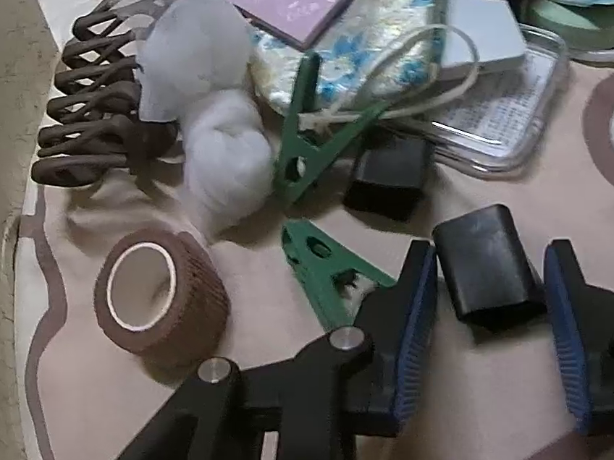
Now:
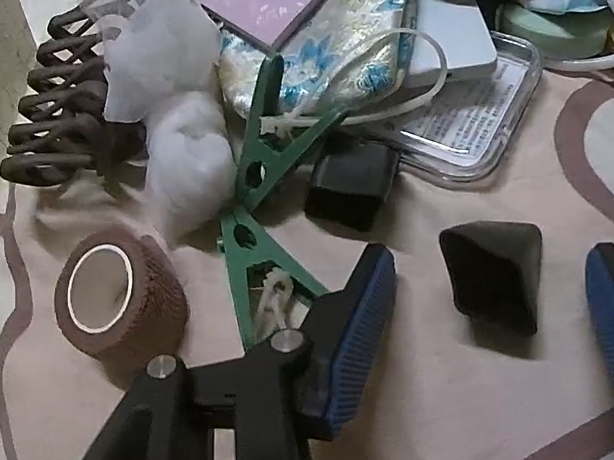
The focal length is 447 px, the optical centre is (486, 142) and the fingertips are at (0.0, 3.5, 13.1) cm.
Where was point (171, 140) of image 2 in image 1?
[209, 138]
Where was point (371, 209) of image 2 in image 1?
[411, 201]
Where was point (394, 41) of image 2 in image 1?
[428, 37]
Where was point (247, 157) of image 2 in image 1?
[286, 153]
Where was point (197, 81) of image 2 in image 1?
[232, 80]
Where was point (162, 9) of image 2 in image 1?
[194, 9]
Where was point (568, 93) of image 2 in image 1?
[594, 83]
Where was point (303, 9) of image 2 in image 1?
[334, 5]
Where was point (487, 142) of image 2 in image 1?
[518, 132]
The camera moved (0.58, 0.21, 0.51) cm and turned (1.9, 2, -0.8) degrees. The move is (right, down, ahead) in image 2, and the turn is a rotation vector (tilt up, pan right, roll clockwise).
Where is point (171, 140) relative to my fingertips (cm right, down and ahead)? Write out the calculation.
In image 1: (209, 138)
Lens distortion: too large to triangulate
Depth by eye: about 11.5 cm
Right of the camera: about -9.9 cm
Down from the camera: about -0.1 cm
Offset = (right, down, depth) - fingertips = (-9.9, -0.1, 11.5) - (0.0, 3.5, 13.1) = (-9.9, -3.6, -1.6) cm
If I closed now, would that point be between the fingertips? no
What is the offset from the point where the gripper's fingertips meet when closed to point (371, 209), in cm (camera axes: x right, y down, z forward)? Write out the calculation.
In image 1: (411, 201)
Lens distortion: small
Corrected for the turn = (411, 201) rotated by (-1.9, -2, 0.8) degrees = (394, 215)
Parallax in x = 394 - 371 = 23 px
Pixels from centre = 394 - 486 = -92 px
Depth = (focal length * move right - pixels from centre * move ahead) / parallax = (447 * 0.58 - (-92) * 0.51) / 23 = (259.26 - (-46.92)) / 23 = 306.18 / 23 = 13.3 cm
Right of the camera = (x - centre x) * depth / focal length = (371 - 486) * 13.3 / 447 = -3.4 cm
Down from the camera = (y - centre y) * depth / focal length = (209 - 142) * 13.3 / 447 = 2.0 cm
Offset = (right, down, depth) - fingertips = (-3.4, 2.0, 13.3) - (0.0, 3.5, 13.1) = (-3.4, -1.5, 0.2) cm
If I closed now, would that point be between the fingertips? maybe
